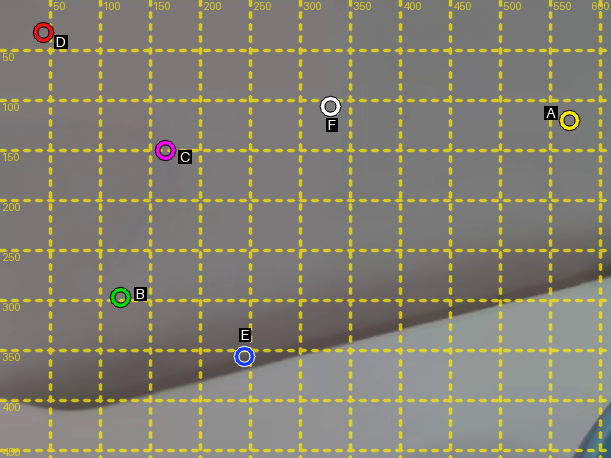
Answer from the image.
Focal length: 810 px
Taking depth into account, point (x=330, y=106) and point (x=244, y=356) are 14.6 cm apart.
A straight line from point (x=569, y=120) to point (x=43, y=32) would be 23.8 cm long.
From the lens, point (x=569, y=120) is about 37.5 cm away.
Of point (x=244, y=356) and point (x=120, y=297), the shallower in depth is point (x=120, y=297).
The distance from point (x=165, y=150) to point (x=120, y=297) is 7.6 cm.
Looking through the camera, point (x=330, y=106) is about 31.0 cm away.
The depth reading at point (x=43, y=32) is 24.6 cm.
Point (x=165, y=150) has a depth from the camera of 29.5 cm.
